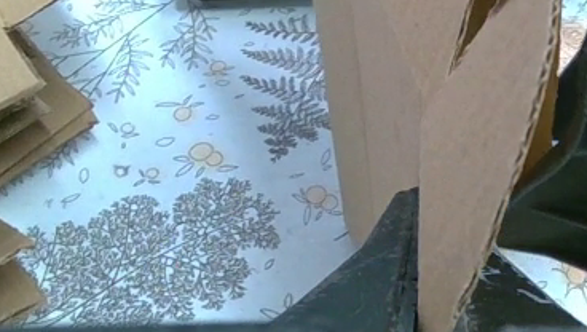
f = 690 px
<question>Now determine: the point at (531,0) or the point at (115,29), which is farther from the camera?</question>
<answer>The point at (115,29).</answer>
<question>How far does the point at (241,40) lie from the point of view of this shot in mm?</question>
<answer>387 millimeters.</answer>
<question>does the point at (88,206) exceed 500 millimeters in distance from the camera</question>
<answer>Nope.</answer>
